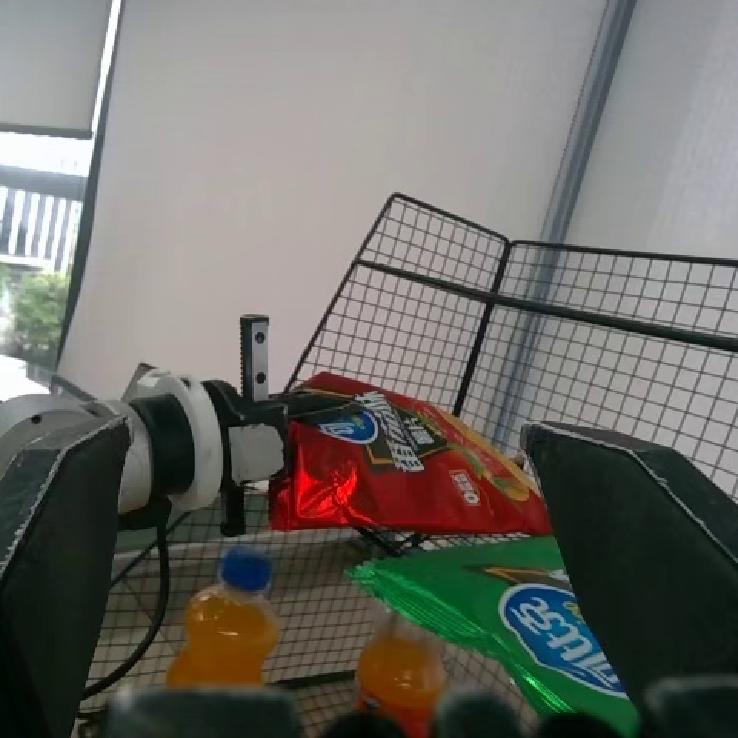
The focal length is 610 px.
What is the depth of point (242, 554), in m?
0.334
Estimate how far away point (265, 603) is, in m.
0.346
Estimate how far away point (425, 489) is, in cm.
30.6
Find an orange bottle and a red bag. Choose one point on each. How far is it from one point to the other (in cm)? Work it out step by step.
Orange bottle: at (232, 623), depth ≈ 33.0 cm
Red bag: at (383, 460), depth ≈ 31.4 cm
Offset across the image ≈ 12.1 cm
Depth offset = 33.0 − 31.4 = 1.6 cm
Straight-line distance = √(offset across the image² + depth offset²) = √(12.1² + 1.6²) = 12.2 cm
